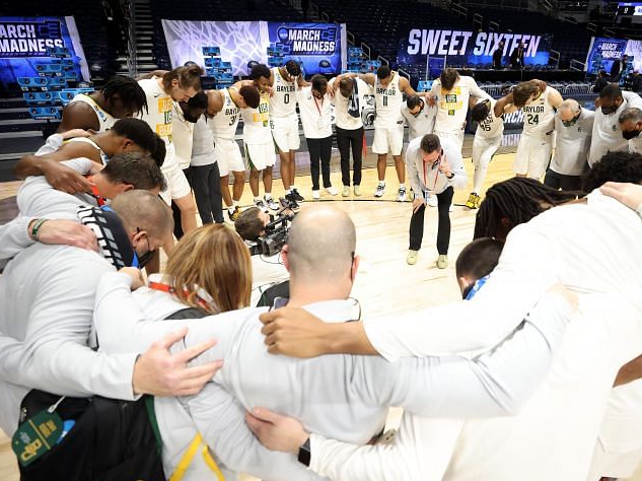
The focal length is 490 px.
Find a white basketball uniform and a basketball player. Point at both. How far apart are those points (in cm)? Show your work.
White basketball uniform: pixel (165, 133), depth ~ 434.6 cm
Basketball player: pixel (162, 127), depth ~ 429.9 cm
Offset across the image ~ 4.1 cm
Depth offset = 434.6 - 429.9 = 4.7 cm
Distance = sqrt(offset across the image**2 + depth offset**2) = sqrt(4.1**2 + 4.7**2) = 6.2 cm
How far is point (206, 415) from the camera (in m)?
1.673
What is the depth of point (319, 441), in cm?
164.2
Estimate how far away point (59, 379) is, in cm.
164.4
